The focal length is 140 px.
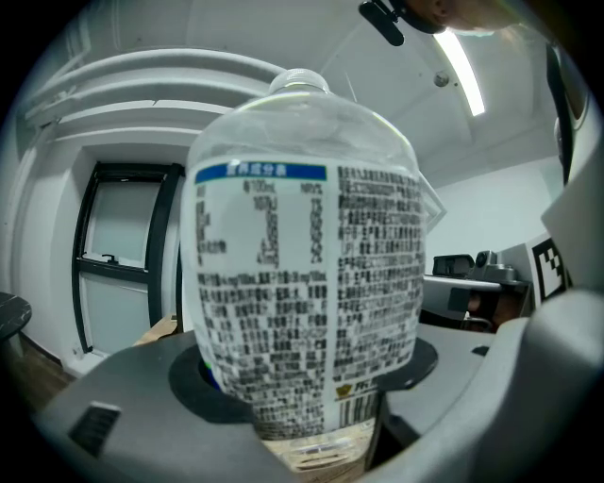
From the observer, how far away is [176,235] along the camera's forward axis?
33.71 inches

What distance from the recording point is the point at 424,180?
1.255 m

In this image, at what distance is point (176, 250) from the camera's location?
0.843 m

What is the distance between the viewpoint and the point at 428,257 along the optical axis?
2.040 meters
